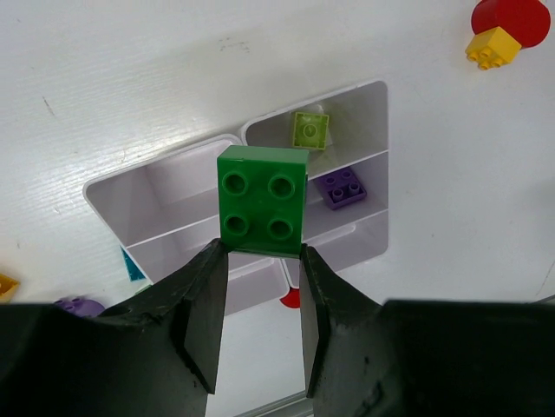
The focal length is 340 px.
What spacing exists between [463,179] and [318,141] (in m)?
0.18

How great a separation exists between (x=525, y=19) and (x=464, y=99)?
81mm

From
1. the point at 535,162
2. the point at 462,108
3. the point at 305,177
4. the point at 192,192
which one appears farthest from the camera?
the point at 535,162

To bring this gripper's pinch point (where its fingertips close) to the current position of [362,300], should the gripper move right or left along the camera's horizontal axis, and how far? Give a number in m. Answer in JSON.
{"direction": "right", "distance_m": 0.027}

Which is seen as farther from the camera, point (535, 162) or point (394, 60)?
point (535, 162)

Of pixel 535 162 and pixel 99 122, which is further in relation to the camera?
pixel 535 162

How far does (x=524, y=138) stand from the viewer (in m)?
0.38

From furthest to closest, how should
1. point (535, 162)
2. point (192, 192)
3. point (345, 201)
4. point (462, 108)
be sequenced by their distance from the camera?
point (535, 162), point (462, 108), point (192, 192), point (345, 201)

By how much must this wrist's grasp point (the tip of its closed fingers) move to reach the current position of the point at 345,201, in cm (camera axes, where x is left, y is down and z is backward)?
(-6.6, -2.5, -15.1)

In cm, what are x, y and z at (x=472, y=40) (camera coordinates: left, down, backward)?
(-19.7, -17.3, -34.1)

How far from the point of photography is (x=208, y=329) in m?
0.10

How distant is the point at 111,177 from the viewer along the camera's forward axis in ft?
0.65

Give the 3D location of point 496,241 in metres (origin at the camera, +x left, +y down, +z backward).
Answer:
(-0.260, 0.036, -0.401)

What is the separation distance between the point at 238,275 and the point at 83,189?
0.17 metres

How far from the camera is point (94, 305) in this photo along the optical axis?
0.34m

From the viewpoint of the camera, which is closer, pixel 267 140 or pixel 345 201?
pixel 345 201

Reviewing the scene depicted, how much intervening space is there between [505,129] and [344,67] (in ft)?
0.64

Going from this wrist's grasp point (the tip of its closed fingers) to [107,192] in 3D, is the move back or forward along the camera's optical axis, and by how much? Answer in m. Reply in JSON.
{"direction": "forward", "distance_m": 0.063}

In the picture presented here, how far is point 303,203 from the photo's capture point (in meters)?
0.12

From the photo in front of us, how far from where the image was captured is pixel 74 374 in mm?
42

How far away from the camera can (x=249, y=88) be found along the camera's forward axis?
1.048ft

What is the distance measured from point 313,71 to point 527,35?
0.667ft

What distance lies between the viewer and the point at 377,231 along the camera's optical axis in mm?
305

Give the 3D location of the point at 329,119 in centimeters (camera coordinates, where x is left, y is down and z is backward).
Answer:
(-5.0, -8.8, -32.7)

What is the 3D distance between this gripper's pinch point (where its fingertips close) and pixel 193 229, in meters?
0.21

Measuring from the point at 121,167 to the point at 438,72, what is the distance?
32.7cm

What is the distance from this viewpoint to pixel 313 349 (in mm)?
91
